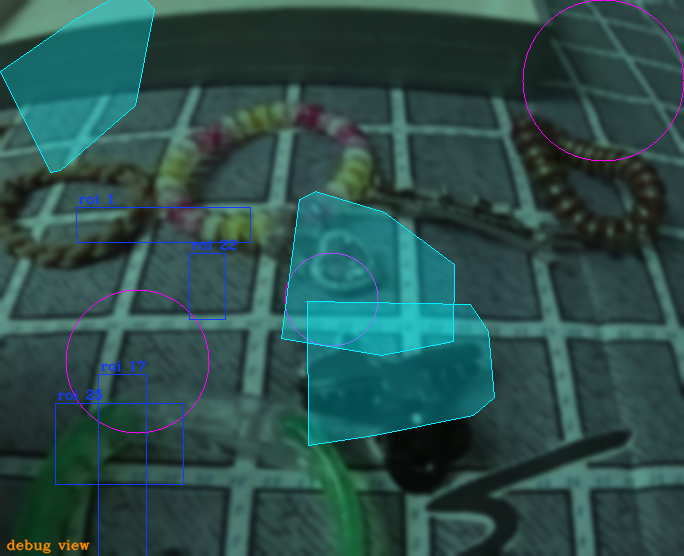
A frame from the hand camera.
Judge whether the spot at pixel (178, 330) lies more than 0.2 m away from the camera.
No

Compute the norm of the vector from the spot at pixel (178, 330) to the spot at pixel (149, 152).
0.083 m

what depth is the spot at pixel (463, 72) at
0.224 m

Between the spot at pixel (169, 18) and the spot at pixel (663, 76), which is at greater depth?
The spot at pixel (663, 76)

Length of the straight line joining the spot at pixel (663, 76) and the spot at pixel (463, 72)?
0.121 m

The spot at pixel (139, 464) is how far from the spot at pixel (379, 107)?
0.155 m

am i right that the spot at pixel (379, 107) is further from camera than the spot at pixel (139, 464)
Yes

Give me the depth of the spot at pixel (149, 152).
0.208 m

